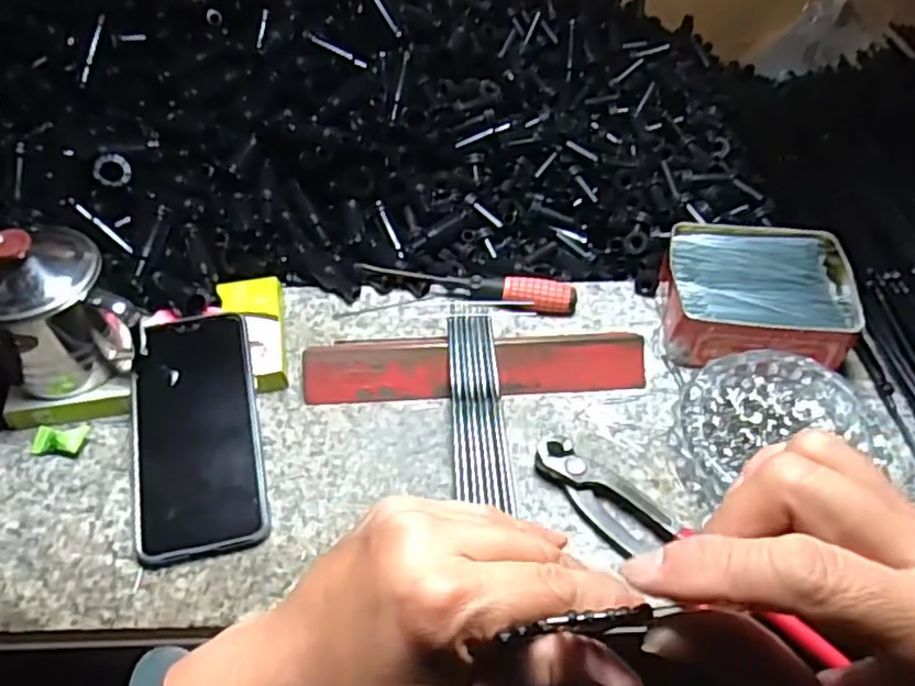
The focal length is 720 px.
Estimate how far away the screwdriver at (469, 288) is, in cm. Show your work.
Opposite edges: (355, 263), (575, 306)
Real size across the view ≈ 16.9 cm
Size in the image = √((575 − 355)² + (306 − 263)²) = 224 px
Depth = focal length × real size / size in the image = 720 × 16.9 / 224 = 54.3 cm
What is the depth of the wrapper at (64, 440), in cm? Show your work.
Opposite edges: (32, 440), (87, 440)
Real size across the view ≈ 3.5 cm
Size in the image = 87 − 32 = 55 px
Depth = focal length × real size / size in the image = 720 × 3.5 / 55 = 45.8 cm
